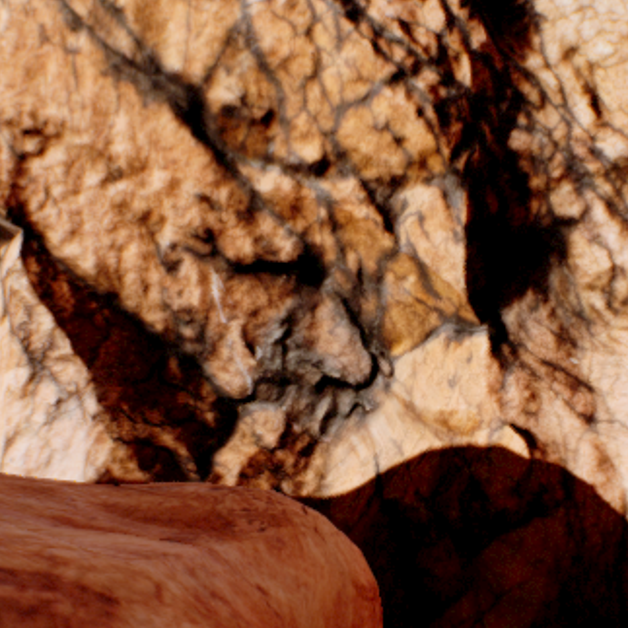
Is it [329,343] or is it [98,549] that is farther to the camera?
[329,343]

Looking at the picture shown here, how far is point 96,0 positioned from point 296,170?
5688 mm

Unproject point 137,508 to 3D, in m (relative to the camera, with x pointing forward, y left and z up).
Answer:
(5.72, 1.57, -1.79)

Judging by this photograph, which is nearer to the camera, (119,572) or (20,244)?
(119,572)

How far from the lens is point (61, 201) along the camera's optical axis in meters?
17.5

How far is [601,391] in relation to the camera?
1330 cm

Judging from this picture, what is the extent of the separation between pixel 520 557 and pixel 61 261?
13.6m

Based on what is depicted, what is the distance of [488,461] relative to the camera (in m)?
12.6

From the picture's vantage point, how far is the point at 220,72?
50.5 feet

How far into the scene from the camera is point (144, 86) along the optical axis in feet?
52.8

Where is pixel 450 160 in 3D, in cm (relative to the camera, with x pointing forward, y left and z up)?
(1399, -307, 328)

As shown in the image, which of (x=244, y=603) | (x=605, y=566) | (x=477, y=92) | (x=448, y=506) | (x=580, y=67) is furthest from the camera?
(x=580, y=67)

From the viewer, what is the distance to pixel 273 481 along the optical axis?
51.2ft

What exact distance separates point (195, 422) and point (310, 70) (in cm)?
890

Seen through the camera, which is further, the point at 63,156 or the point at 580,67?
the point at 63,156

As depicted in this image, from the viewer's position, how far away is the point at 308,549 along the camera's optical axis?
6.46m

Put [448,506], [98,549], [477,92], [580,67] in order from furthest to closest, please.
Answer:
[580,67], [477,92], [448,506], [98,549]

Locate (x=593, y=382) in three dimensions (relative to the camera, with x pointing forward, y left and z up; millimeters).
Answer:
(13625, -6529, -1588)

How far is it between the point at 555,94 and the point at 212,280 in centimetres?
961

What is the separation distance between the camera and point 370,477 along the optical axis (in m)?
14.8

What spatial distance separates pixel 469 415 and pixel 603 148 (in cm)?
705

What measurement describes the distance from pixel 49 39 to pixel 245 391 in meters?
9.38

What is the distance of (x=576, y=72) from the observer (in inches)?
600
